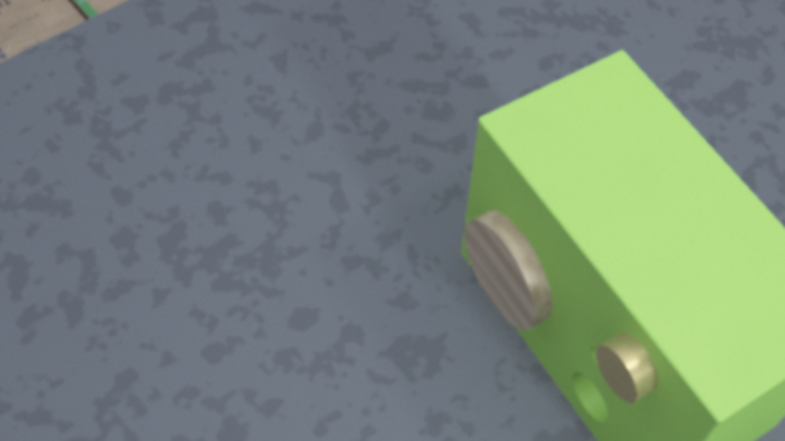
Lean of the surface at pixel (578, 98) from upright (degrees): 90
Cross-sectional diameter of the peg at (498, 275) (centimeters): 4
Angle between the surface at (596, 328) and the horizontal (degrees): 90
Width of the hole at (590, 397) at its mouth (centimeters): 2
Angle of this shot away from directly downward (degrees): 32
